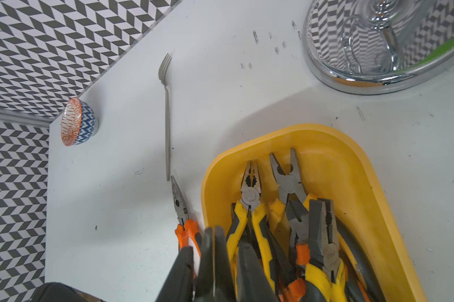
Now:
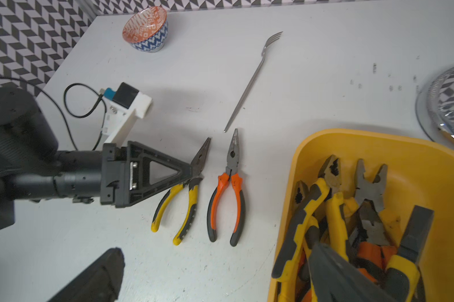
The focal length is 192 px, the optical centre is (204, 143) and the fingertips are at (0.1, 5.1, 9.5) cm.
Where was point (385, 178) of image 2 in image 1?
[297, 163]
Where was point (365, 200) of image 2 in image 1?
[288, 195]
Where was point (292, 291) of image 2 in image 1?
out of view
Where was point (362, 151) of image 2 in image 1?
[269, 144]
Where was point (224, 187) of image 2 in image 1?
[185, 238]
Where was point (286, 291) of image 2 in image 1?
out of view
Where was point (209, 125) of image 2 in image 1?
[155, 179]
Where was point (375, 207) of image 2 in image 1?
[298, 198]
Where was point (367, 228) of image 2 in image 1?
[296, 228]
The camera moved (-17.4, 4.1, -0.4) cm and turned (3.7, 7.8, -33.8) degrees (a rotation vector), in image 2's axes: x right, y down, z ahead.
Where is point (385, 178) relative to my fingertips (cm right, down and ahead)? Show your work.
Match in image 1: (297, 163)
Lens distortion: small
With the camera's turn undone = (297, 163) rotated by (-3.7, -7.8, 33.8) degrees = (240, 213)
Shift in x = 240 − 385 = -145 px
Pixels from centre = 240 − 204 = 36 px
Depth = (focal length × move right − pixels from centre × move ahead) / shift = (192 × (-17.4) − 36 × (-0.4)) / (-145) = (-3340.8 − (-14.4)) / (-145) = -3326.4 / (-145) = 22.9 cm
Right of the camera ≈ 21.5 cm
Down from the camera ≈ 3.9 cm
From the fingertips = (right, down, depth) − fingertips = (21.5, 3.9, 22.9) − (0.1, 5.1, 9.5) = (21.4, -1.2, 13.4) cm
Would closing now pinch that exact spot? no
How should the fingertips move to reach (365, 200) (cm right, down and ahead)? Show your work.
Match in image 1: (288, 195)
Lens distortion: small
With the camera's turn undone = (288, 195) rotated by (-3.7, -7.8, 33.8) degrees = (216, 236)
Shift in x = 216 − 365 = -149 px
Pixels from centre = 216 − 204 = 12 px
Depth = (focal length × move right − pixels from centre × move ahead) / shift = (192 × (-17.4) − 12 × (-0.4)) / (-149) = (-3340.8 − (-4.8)) / (-149) = -3336 / (-149) = 22.4 cm
Right of the camera ≈ 18.7 cm
Down from the camera ≈ 6.1 cm
From the fingertips = (right, down, depth) − fingertips = (18.7, 6.1, 22.4) − (0.1, 5.1, 9.5) = (18.6, 1.0, 12.9) cm
Would closing now pinch that exact spot? no
